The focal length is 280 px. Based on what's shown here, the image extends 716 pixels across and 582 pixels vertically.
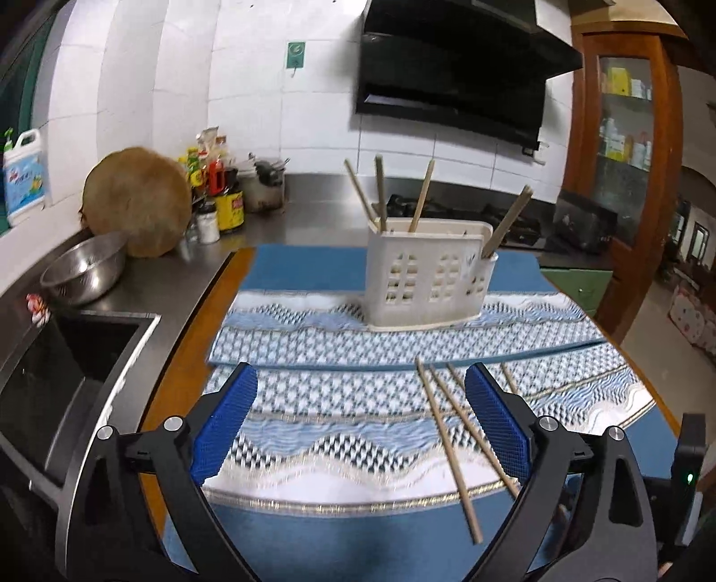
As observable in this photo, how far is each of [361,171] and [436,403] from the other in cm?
103.1

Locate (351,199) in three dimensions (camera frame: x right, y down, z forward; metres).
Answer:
(-0.044, -0.381, 1.131)

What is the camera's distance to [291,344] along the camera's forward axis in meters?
0.35

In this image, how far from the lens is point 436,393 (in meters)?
0.30

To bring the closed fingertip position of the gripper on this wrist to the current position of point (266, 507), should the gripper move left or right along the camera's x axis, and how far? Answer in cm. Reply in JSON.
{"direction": "left", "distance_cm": 8.1}

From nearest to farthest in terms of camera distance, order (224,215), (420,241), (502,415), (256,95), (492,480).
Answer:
(502,415)
(492,480)
(420,241)
(224,215)
(256,95)

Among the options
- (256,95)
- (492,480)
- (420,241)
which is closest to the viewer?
(492,480)

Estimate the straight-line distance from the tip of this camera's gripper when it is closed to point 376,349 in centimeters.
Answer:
22.7

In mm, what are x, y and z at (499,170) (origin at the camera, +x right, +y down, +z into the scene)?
(680, -587, 1145)

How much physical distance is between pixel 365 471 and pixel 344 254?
43.2 centimetres

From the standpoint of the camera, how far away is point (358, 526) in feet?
0.54

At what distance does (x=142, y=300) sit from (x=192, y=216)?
0.32 m

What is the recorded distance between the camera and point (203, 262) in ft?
1.91

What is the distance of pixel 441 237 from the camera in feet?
1.06

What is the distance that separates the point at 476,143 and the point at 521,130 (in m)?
0.25

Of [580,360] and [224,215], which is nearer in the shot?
[580,360]

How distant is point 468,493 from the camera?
7.40 inches

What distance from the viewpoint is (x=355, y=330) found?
1.260 ft

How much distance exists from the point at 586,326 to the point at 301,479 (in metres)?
0.55

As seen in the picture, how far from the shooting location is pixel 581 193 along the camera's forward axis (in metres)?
1.10

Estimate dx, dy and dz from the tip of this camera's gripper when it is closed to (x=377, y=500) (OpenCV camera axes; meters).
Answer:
(0.015, 0.148, 0.058)

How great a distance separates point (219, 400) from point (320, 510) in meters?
0.18

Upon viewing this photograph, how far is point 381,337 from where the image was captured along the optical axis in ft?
1.22

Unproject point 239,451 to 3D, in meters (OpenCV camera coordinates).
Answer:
(-0.118, 0.156, 0.215)

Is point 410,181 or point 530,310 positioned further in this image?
point 410,181

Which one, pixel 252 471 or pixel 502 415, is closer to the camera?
pixel 502 415

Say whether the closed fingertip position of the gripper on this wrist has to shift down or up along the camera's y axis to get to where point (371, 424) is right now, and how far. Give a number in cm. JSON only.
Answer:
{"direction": "down", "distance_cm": 10.3}
